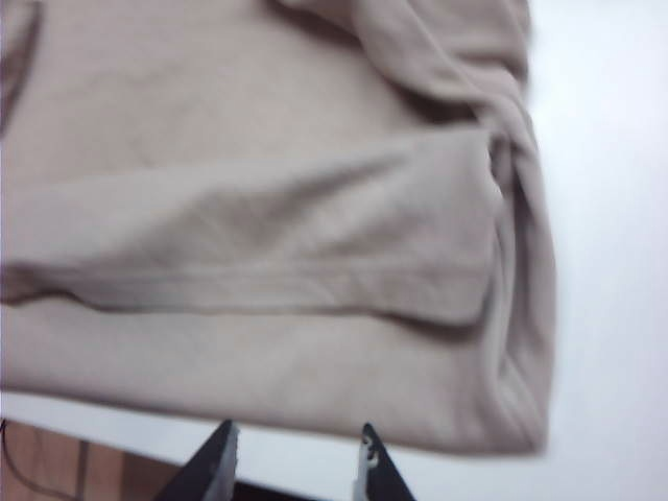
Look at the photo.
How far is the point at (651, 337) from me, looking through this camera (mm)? 180 millimetres
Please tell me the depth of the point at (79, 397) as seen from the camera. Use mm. 303 millimetres
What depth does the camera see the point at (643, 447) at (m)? 0.176 metres
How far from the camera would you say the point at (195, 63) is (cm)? 30.0 centimetres
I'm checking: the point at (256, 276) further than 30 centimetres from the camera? No
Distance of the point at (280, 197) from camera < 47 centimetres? Yes
